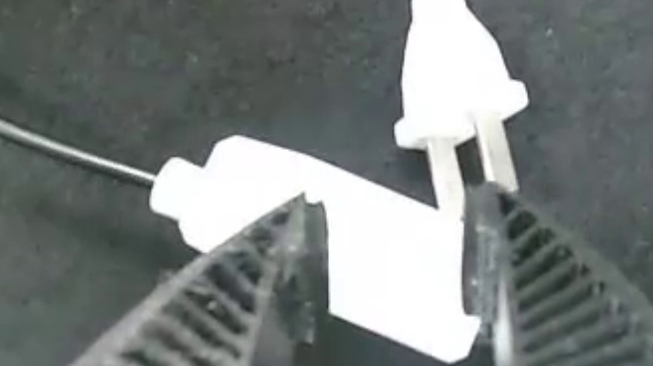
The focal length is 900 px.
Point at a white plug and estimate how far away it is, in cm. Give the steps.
Pixel: (462, 96)
Edge pixels: (402, 71), (510, 78)
Size in pixels = sqrt((510 - 402)**2 + (78 - 71)**2) = 108 px
Real size ~ 2.0 cm
Distance = focal length * real size / size in pixels = 900 * 2.0 / 108 = 16.7 cm
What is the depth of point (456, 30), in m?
0.163
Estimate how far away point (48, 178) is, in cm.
17.0
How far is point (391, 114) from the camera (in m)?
0.170
